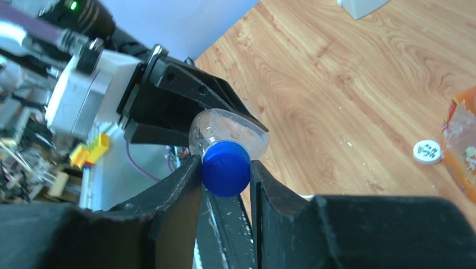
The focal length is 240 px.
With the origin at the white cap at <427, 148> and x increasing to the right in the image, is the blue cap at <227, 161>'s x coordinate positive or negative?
Negative
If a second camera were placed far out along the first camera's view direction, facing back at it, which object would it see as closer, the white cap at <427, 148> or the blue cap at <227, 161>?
The white cap
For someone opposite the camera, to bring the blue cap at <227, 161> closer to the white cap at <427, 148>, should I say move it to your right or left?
Left
